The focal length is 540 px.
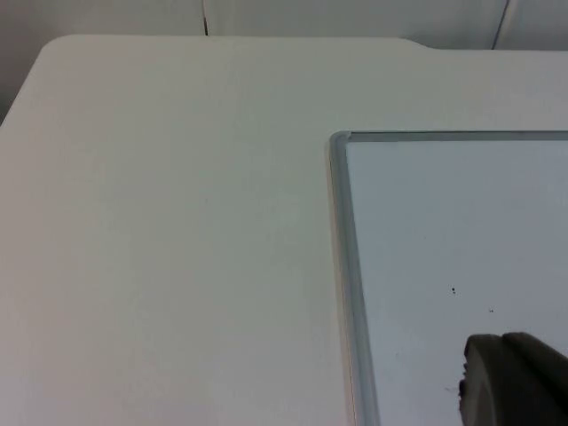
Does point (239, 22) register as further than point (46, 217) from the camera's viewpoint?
Yes

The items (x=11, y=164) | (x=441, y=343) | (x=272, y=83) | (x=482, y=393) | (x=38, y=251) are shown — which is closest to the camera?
(x=482, y=393)

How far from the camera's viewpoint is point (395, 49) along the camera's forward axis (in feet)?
2.394

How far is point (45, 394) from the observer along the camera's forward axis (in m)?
0.398

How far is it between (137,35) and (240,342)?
48.7cm

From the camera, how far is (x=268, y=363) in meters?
0.418

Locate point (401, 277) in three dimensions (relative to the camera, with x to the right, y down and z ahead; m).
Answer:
(0.099, 0.048, 0.475)

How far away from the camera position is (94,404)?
15.52 inches

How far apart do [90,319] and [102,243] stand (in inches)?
3.12

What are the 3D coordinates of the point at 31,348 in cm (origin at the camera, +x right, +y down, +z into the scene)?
(-19.7, 9.7, 42.3)

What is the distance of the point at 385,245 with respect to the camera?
499 mm

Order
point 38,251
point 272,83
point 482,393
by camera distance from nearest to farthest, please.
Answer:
point 482,393, point 38,251, point 272,83

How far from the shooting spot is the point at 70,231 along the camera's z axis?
1.648 ft

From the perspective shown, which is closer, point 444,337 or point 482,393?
point 482,393

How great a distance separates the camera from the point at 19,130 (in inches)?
23.52

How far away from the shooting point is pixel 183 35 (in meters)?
0.736

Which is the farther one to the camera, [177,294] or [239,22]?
[239,22]

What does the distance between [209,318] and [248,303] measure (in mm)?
34

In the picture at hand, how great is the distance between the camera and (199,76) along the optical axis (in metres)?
0.675

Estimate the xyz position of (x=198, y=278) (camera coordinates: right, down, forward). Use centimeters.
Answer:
(-7.7, 4.8, 47.1)

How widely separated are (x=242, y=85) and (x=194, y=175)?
0.541 feet

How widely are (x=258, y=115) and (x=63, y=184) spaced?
223mm

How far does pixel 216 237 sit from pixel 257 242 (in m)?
0.038
